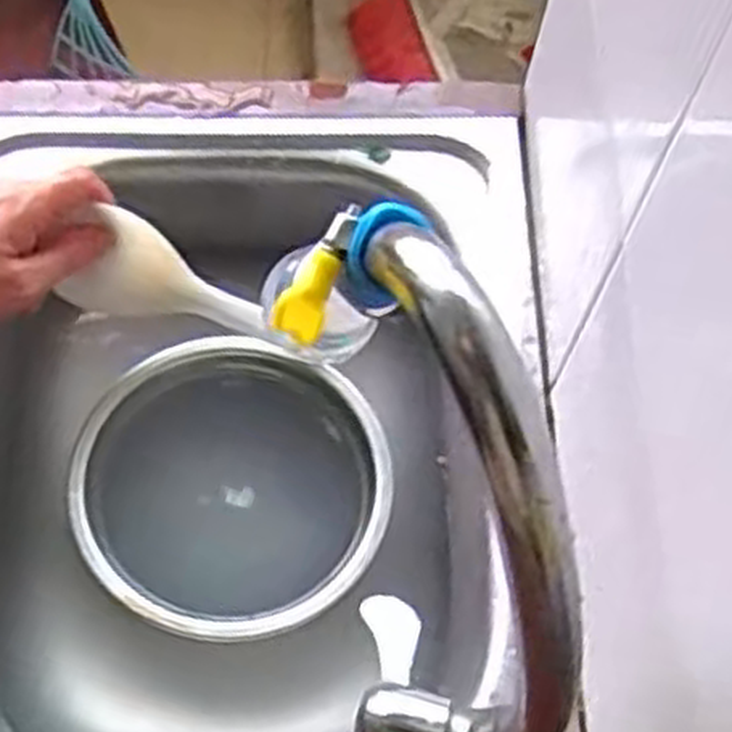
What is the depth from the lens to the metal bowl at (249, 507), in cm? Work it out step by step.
Opposite edges: (67, 488), (392, 488)
Physical size parallel to the image plane ≈ 18.2 cm
Size in the image = 392 − 67 = 325 px
Focal length ≈ 1040 px
Distance = focal length × physical size ÷ size in the image = 1040 × 18.2 ÷ 325 = 58.2 cm
